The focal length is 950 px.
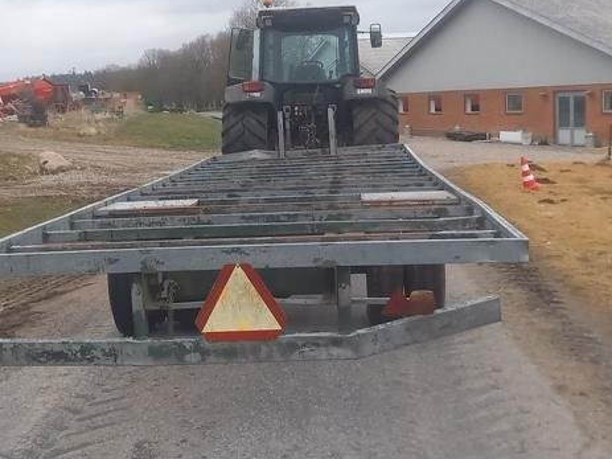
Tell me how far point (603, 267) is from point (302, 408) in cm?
493

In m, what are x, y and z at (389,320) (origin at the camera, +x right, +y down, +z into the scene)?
(0.43, 0.47, 4.93)

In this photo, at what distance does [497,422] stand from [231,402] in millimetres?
1505

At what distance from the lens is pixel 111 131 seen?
35.1 m

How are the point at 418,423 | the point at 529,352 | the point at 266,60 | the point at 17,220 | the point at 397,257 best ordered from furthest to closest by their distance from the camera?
1. the point at 17,220
2. the point at 266,60
3. the point at 529,352
4. the point at 418,423
5. the point at 397,257

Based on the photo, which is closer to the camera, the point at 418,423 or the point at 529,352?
the point at 418,423

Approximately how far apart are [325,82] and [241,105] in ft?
3.89

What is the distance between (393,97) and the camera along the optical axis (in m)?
12.4

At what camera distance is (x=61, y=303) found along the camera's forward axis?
874 cm

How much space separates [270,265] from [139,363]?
0.80 metres

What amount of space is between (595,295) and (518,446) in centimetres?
376

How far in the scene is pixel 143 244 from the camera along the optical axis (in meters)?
4.67

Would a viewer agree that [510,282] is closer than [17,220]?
Yes

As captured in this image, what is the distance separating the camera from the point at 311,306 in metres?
5.55

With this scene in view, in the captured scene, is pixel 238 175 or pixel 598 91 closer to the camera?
pixel 238 175

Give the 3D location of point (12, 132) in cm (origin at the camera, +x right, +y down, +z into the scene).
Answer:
(-1047, -344, 3336)

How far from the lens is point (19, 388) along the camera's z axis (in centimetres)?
603

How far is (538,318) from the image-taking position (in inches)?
295

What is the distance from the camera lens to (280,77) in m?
12.4

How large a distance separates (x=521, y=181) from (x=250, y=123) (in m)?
7.33

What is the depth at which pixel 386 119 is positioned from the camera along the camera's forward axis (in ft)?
39.0

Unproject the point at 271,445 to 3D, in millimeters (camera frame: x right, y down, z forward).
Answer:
(-177, 1095, 4834)

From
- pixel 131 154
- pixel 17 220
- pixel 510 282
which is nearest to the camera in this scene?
pixel 510 282
